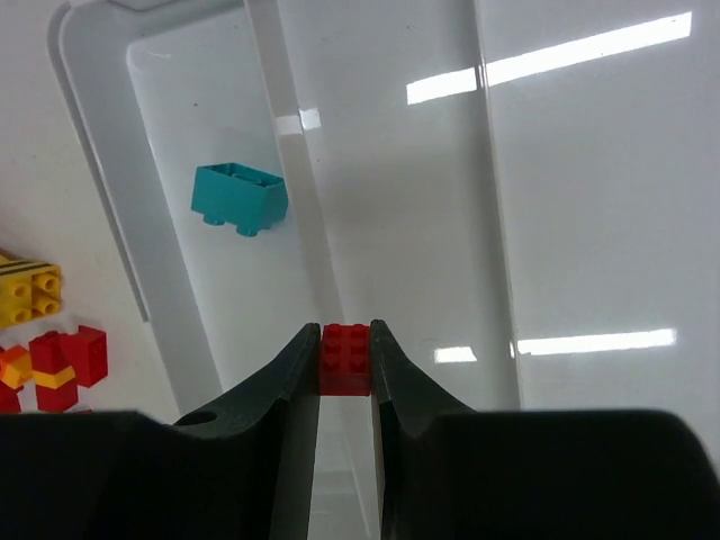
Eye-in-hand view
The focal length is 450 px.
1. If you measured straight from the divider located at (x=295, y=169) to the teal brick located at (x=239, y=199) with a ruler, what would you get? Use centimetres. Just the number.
3.5
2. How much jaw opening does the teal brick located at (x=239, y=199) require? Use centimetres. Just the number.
4.2
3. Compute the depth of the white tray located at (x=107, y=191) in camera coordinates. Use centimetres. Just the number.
19.5
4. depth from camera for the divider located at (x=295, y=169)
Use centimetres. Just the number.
20.8
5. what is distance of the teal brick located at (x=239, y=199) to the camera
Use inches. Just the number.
7.3
